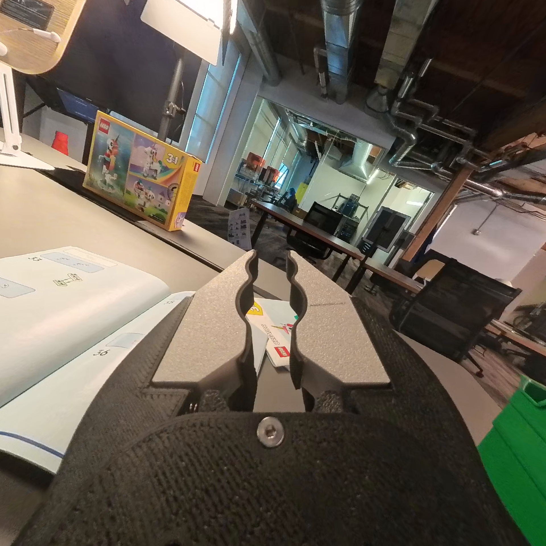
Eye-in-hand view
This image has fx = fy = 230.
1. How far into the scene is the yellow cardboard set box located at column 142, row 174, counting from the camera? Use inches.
about 16.3 inches
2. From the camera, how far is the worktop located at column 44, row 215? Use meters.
about 0.296 meters
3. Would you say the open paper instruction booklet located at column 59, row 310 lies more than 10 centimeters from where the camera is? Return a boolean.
true
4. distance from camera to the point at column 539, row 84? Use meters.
about 2.743 meters
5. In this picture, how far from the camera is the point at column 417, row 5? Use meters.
about 2.052 meters
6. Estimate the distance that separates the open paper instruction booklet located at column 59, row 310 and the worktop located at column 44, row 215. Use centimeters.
about 21.3 centimeters
